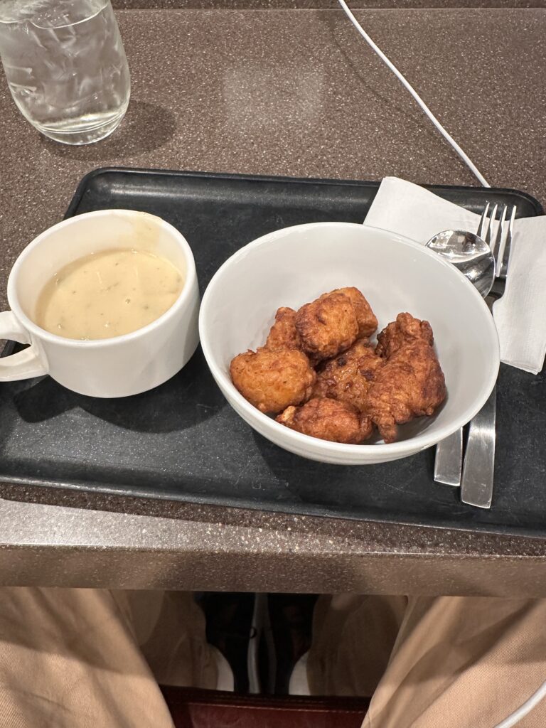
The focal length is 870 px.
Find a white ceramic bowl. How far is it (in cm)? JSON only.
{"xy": [385, 293], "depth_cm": 58.6}
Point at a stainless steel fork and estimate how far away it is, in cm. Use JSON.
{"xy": [487, 413], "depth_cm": 53.8}
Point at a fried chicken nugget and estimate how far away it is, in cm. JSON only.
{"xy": [405, 376], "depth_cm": 52.0}
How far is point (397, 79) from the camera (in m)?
0.800
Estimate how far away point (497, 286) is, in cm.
61.7
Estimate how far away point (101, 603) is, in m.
0.626
